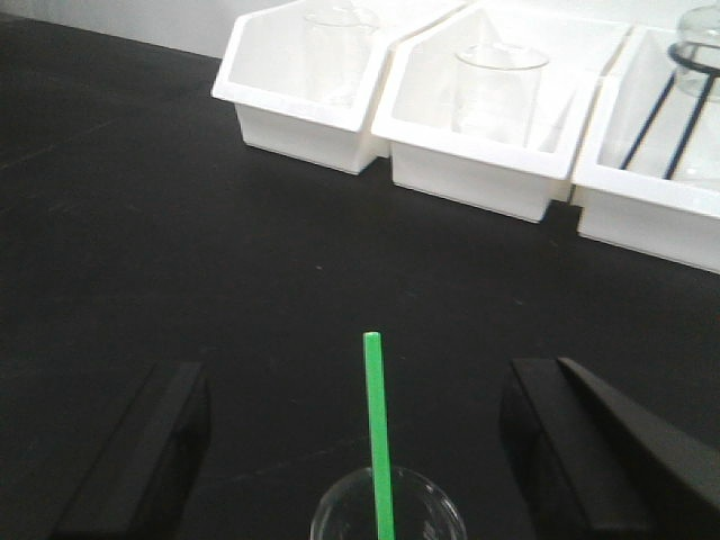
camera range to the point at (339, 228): 43 cm
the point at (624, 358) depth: 32 cm
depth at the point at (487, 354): 32 cm
